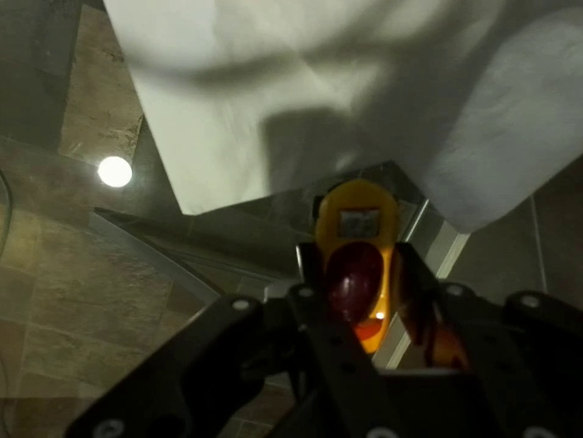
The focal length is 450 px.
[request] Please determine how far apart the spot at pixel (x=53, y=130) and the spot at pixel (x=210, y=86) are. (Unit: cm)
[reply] 88.5 cm
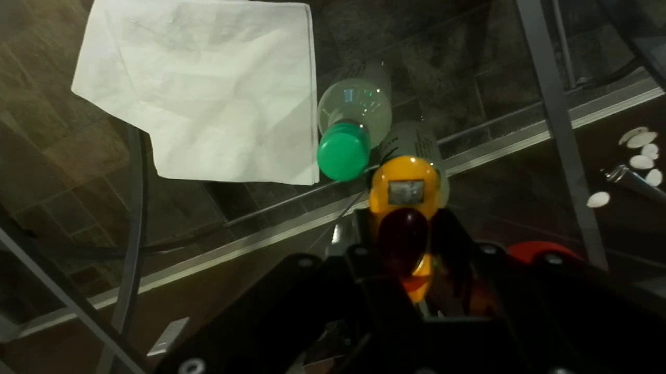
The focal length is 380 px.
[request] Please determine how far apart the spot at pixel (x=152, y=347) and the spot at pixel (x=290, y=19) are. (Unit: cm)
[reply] 110.5 cm
